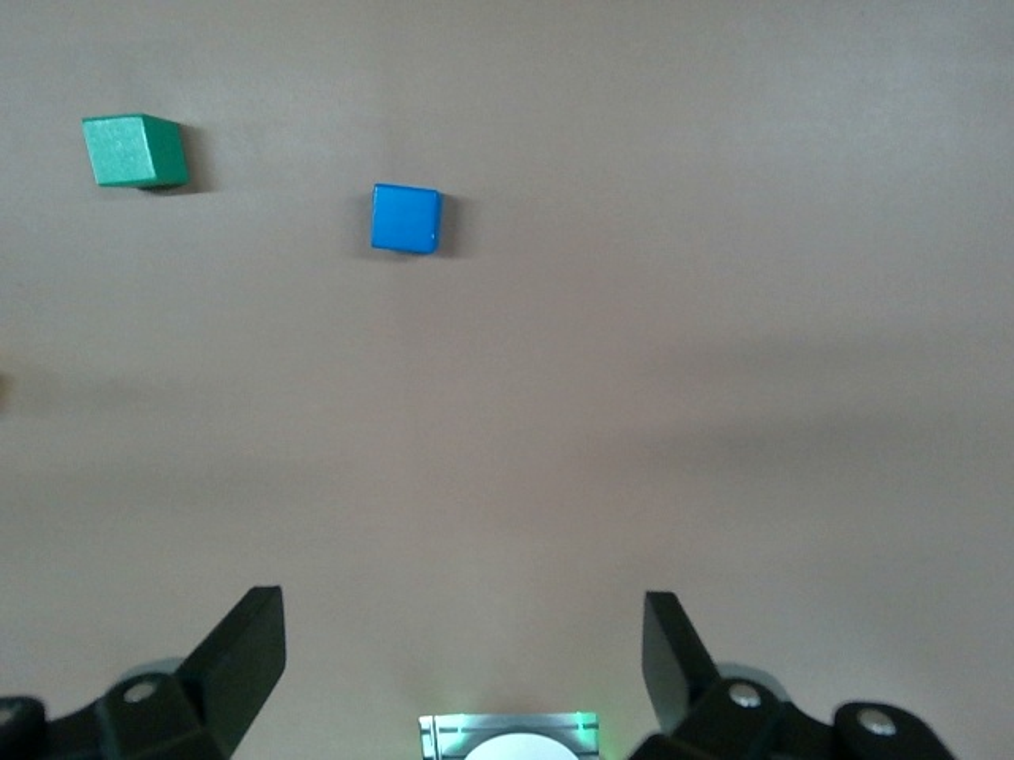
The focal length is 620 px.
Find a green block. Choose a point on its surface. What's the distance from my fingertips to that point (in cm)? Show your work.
Where the fingertips would meet: at (470, 605), depth ≈ 16.4 cm
Green block: at (137, 149), depth ≈ 48.4 cm
Forward = object depth - fingertip depth = 48.4 - 16.4 = 32.0 cm
Right of the fingertips ≈ -28.7 cm
Down from the fingertips ≈ -24.6 cm
Straight-line distance = sqrt(forward^2 + right^2 + down^2) = sqrt(32.0^2 + (-28.7)^2 + (-24.6)^2) = 49.5 cm
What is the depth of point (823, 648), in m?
0.603
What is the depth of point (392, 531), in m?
0.584
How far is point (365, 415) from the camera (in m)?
0.560
